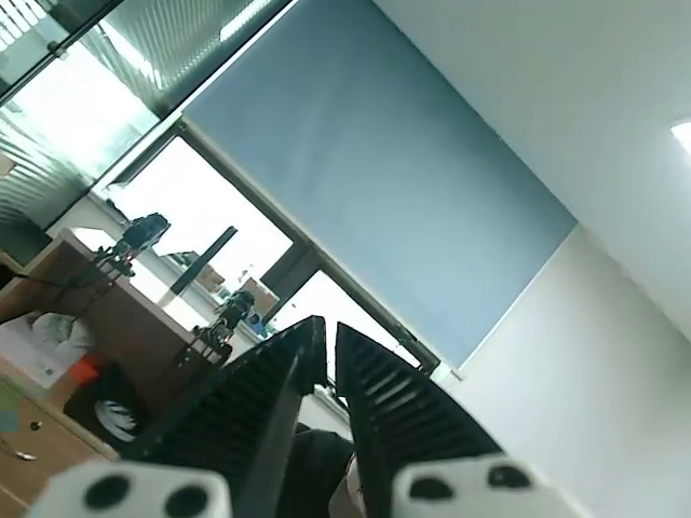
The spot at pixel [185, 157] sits 8.9 ft from the camera.
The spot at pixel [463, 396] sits 9.5 ft from the camera.
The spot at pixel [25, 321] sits 4.8 ft from the camera.
